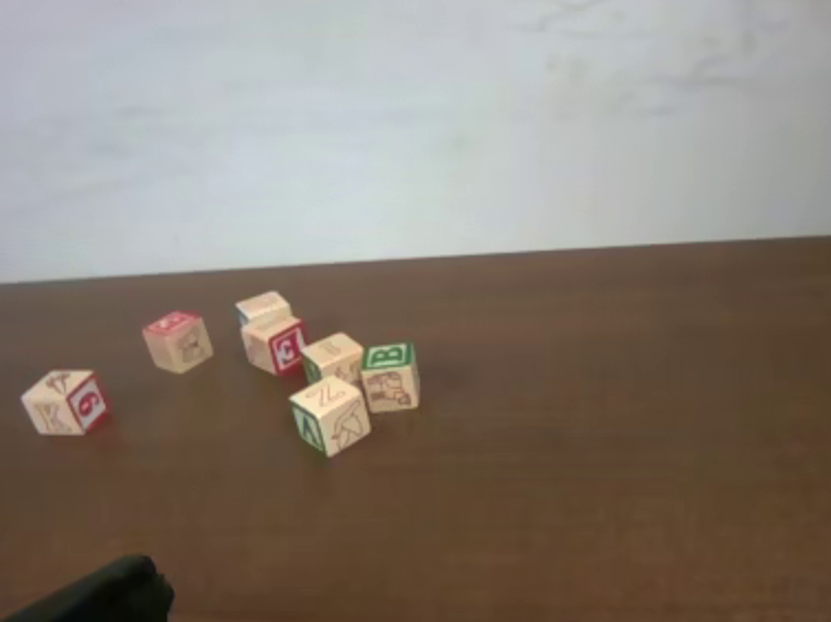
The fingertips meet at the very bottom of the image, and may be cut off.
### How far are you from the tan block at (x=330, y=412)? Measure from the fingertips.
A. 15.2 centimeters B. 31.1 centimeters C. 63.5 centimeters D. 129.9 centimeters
B

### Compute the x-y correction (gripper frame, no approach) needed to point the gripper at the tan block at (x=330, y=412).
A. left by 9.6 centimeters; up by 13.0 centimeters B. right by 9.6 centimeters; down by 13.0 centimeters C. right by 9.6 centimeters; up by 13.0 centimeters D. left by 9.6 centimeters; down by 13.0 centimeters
D

